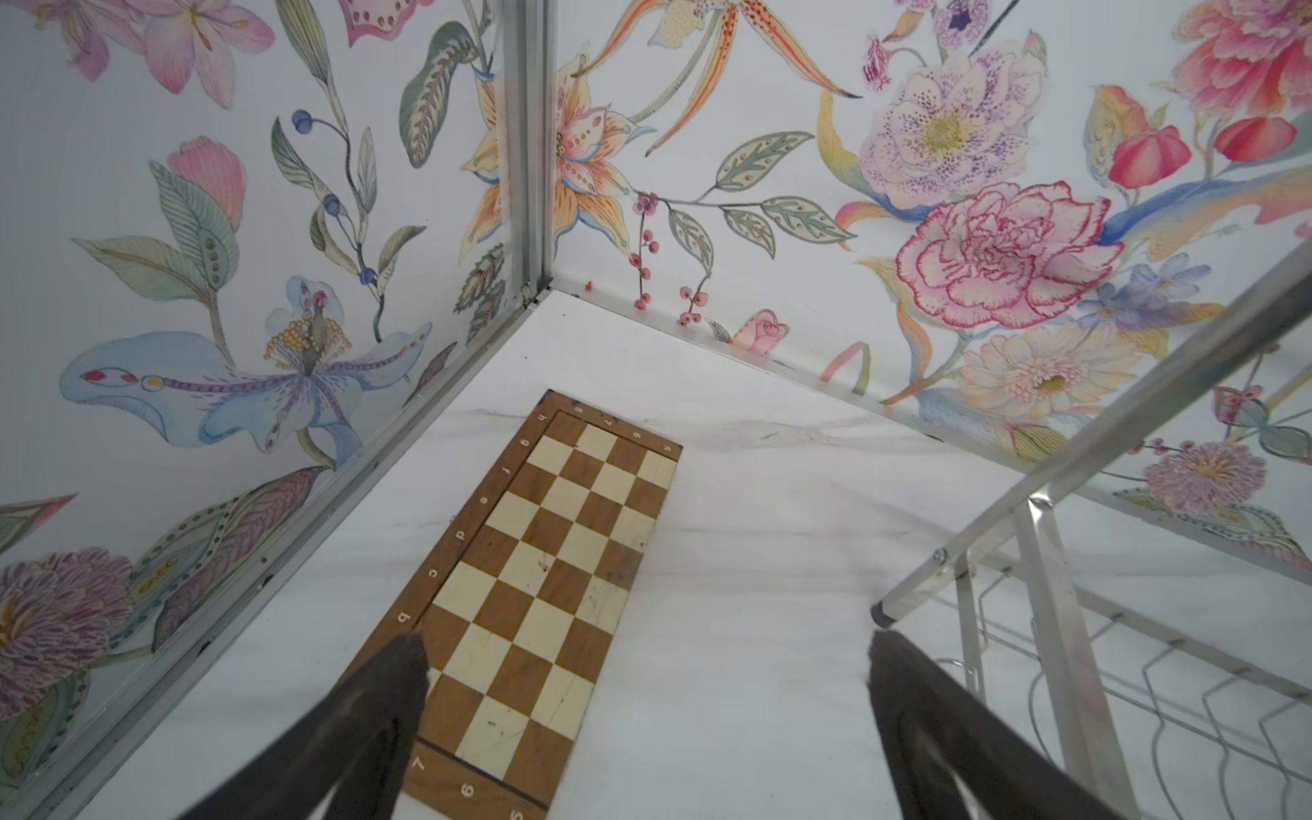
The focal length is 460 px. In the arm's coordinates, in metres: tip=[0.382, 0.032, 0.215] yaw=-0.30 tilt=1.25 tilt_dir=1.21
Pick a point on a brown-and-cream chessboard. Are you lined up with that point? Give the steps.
Brown-and-cream chessboard: pixel (512, 602)
Going straight down, the gripper lands at: (580, 792)
Gap right in the image ≈ -0.048 m
Gap up in the image ≈ 0.078 m
Image right, in the arm's axes = (cos(yaw), sin(yaw)) = (cos(-0.30), sin(-0.30)) = (0.955, -0.296)
Image up, in the arm's axes = (-sin(yaw), cos(yaw)) = (0.296, 0.955)
Move = gap right · image right + gap up · image up = -0.048 · (0.955, -0.296) + 0.078 · (0.296, 0.955) = (-0.023, 0.089) m
Target = tip + move = (0.382, 0.032) + (-0.023, 0.089) = (0.359, 0.121) m
Length of the move = √((-0.023)² + 0.089²) = 0.092 m
Lined up (within 0.02 m)? 0.092 ≥ 0.02, so no
